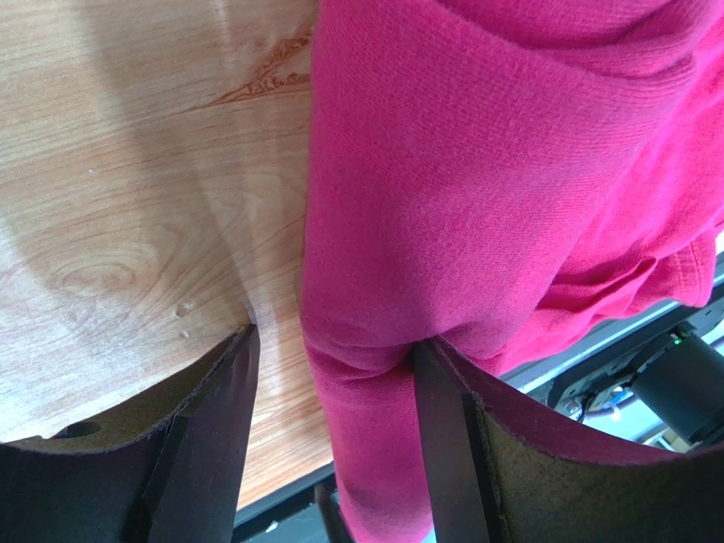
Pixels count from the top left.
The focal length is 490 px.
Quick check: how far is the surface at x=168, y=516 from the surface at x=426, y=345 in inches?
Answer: 3 inches
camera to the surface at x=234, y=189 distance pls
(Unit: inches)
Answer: 5 inches
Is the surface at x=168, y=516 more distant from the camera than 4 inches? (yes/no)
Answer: no
